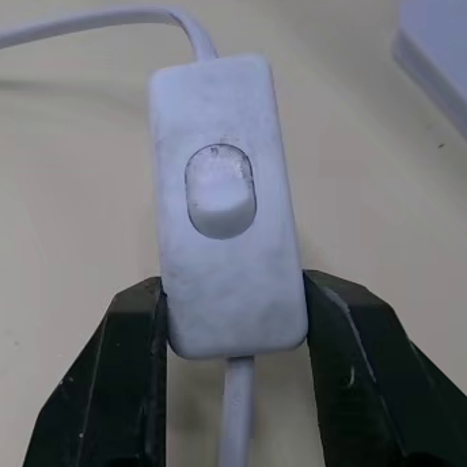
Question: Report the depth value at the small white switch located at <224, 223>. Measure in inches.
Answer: approx. 3.5 inches

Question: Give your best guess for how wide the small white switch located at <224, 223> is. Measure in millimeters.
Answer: approx. 11 millimeters

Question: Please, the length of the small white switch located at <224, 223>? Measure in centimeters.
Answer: approx. 1.7 centimeters

